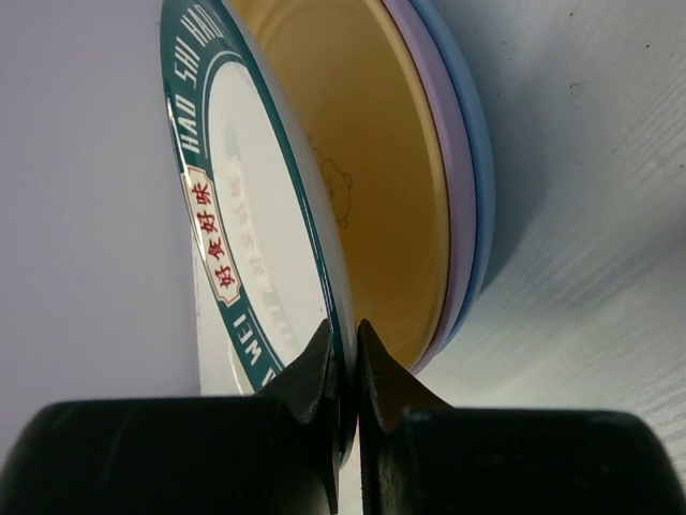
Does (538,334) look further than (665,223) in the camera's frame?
Yes

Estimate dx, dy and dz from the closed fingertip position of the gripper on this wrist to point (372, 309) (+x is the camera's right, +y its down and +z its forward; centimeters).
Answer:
(1.1, 0.3, 4.5)

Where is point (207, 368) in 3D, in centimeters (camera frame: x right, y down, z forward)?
(-27.6, 19.9, 80.4)

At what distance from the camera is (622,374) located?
0.14m

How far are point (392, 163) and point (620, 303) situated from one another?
0.304 feet

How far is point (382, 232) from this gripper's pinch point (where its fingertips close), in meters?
0.05

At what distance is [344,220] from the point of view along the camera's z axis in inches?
7.98

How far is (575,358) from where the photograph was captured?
15.6 centimetres

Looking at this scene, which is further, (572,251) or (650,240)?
(572,251)

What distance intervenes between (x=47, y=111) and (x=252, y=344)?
12.18 inches

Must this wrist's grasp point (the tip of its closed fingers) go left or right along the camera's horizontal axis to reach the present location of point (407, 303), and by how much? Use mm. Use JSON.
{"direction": "right", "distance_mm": 25}

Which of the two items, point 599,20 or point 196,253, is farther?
point 196,253

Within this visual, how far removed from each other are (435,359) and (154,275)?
1.706 ft

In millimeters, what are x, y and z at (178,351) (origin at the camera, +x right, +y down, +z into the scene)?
(-344, 173, 834)

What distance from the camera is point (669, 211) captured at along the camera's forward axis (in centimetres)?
11.7

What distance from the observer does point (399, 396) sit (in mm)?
80

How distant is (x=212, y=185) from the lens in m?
0.24

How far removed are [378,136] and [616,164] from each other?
83mm

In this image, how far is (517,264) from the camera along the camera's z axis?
164 millimetres

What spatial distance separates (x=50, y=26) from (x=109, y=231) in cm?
24.2

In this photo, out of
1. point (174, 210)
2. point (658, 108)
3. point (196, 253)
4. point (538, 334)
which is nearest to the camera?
point (658, 108)

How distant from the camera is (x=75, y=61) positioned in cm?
35.9

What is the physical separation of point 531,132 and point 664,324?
7.3 centimetres

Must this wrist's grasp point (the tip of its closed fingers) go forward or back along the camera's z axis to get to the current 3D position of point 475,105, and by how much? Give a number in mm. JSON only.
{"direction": "back", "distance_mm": 21}

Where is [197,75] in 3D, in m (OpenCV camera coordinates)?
(-0.069, -0.085, 0.188)

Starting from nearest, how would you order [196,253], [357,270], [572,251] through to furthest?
1. [572,251]
2. [357,270]
3. [196,253]

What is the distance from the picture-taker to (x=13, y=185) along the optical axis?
406mm
